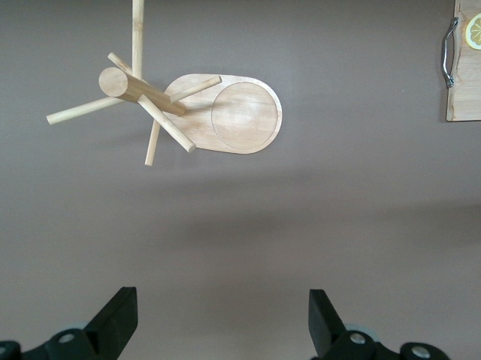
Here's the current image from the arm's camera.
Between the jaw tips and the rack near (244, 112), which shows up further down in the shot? The jaw tips
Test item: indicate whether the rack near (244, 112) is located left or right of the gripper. Right
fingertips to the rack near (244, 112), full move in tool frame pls Right 1.3 cm, then up 15.7 cm, then forward 37.6 cm
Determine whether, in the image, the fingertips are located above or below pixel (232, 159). Below
